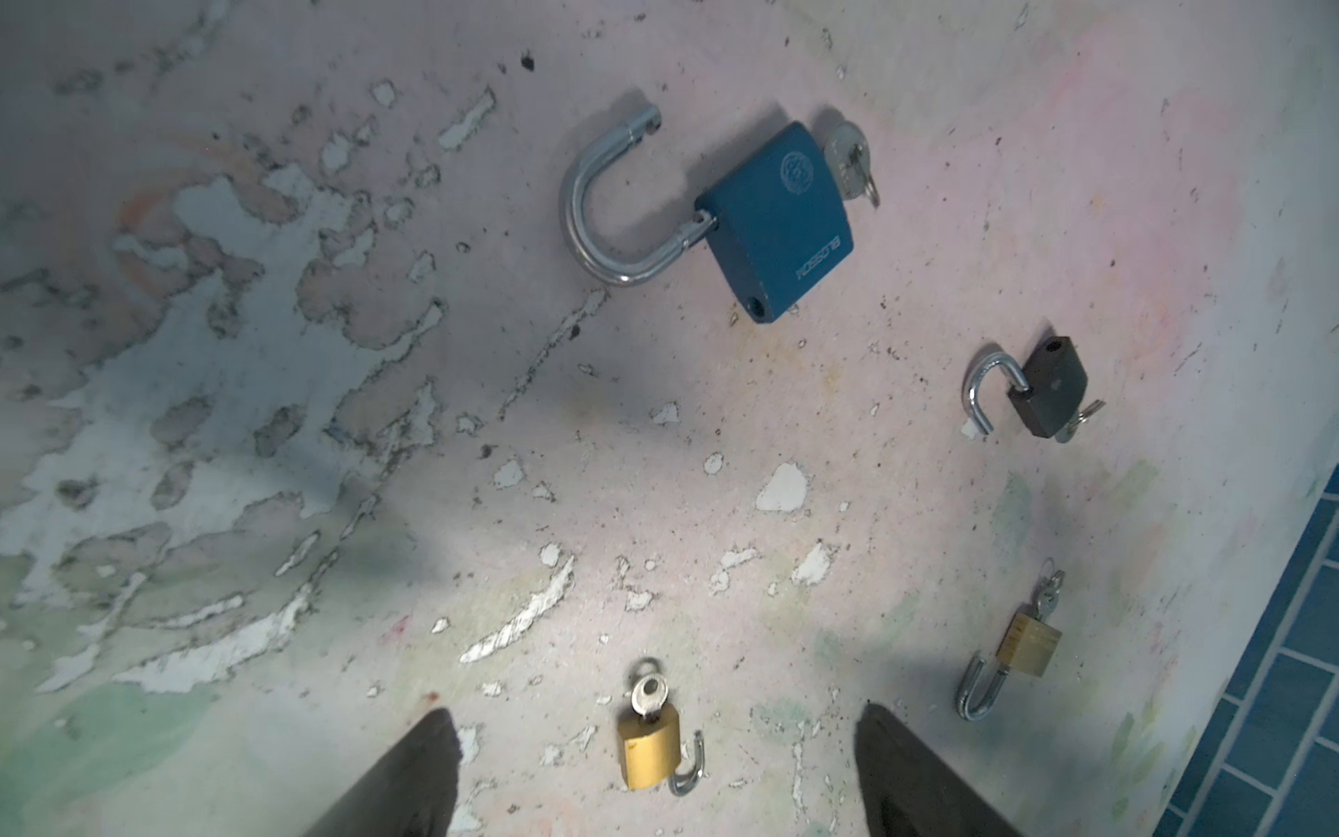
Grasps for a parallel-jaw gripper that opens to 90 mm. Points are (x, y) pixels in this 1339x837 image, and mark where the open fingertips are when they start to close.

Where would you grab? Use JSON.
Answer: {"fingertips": [[585, 744], [698, 703]]}

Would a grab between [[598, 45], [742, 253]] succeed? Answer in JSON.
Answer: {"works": false, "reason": "finger_hits_object"}

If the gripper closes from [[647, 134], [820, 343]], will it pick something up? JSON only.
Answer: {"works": true}

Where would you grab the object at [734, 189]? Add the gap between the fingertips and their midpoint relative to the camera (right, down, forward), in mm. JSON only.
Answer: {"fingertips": [[691, 138], [783, 340]], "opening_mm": 60, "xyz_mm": [26, -56, 135]}

